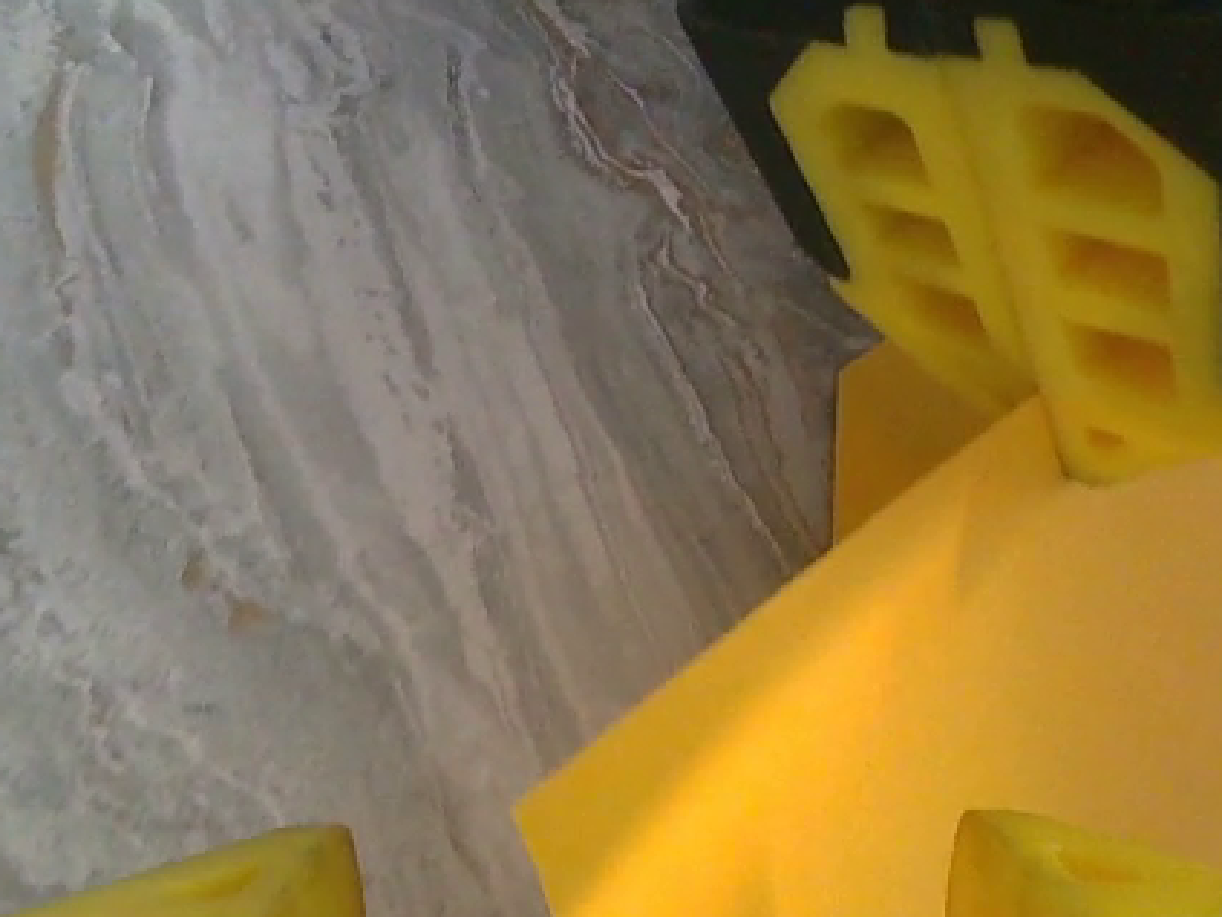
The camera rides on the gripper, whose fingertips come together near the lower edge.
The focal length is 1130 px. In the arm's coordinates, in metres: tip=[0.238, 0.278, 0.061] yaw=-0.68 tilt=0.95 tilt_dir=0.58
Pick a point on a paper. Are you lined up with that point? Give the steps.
Paper: at (1102, 679)
Spot straight below the gripper: (508, 907)
Gap right in the picture ≈ 0.057 m
Gap up in the picture ≈ 0.022 m
Picture right, in the arm's axes = (cos(yaw), sin(yaw)) = (cos(-0.68), sin(-0.68)) = (0.778, -0.629)
Picture up, in the arm's axes = (-sin(yaw), cos(yaw)) = (0.629, 0.778)
Move = gap right · picture right + gap up · picture up = 0.057 · (0.778, -0.629) + 0.022 · (0.629, 0.778) = (0.058, -0.019) m
New position = tip + move = (0.238, 0.278) + (0.058, -0.019) = (0.296, 0.259) m
Length of the move = √(0.058² + (-0.019)²) = 0.061 m
Lined up (within 0.02 m)? 0.061 ≥ 0.02, so no
